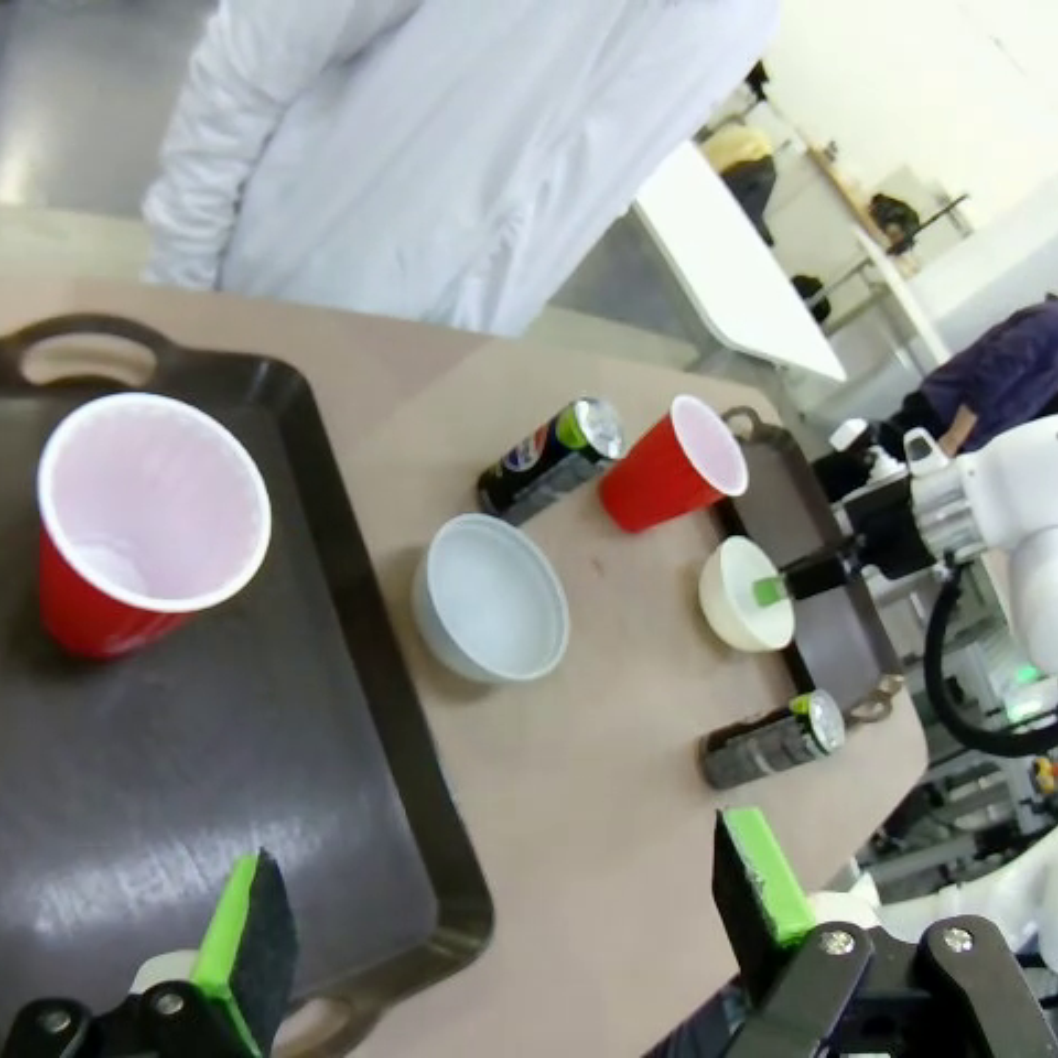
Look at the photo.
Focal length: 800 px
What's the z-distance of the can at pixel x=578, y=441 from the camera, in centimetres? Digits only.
52.8

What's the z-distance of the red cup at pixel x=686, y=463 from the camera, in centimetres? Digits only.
63.8

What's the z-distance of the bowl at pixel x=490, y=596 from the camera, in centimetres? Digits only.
54.8

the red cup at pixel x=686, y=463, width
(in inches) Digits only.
3.2

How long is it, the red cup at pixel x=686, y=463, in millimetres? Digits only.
128

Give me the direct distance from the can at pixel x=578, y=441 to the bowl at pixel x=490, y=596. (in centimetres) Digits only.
12.1

